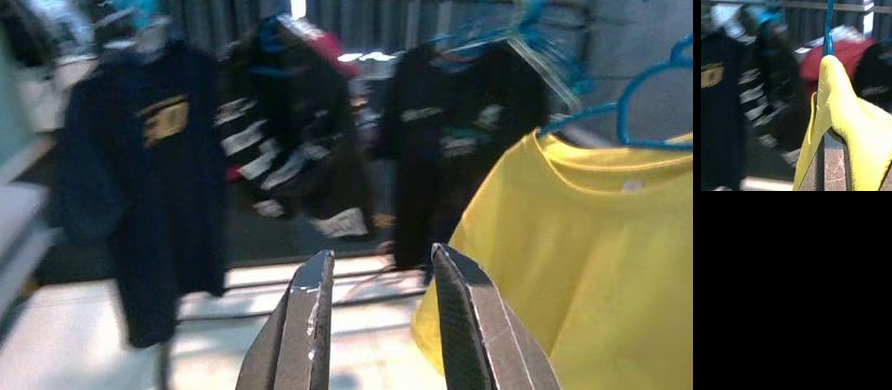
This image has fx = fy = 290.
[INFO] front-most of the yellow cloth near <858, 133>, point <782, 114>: The yellow cloth near <858, 133>
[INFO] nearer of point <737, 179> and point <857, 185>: Point <857, 185>
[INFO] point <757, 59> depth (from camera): 96.3 centimeters
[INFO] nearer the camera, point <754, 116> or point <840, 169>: Point <840, 169>
